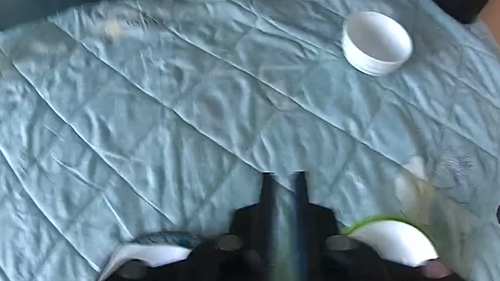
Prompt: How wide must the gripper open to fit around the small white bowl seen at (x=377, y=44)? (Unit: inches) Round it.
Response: 4 inches

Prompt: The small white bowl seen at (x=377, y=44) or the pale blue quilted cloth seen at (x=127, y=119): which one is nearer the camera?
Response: the pale blue quilted cloth

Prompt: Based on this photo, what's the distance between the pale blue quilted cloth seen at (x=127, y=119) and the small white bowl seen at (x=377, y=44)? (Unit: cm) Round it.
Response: 37 centimeters

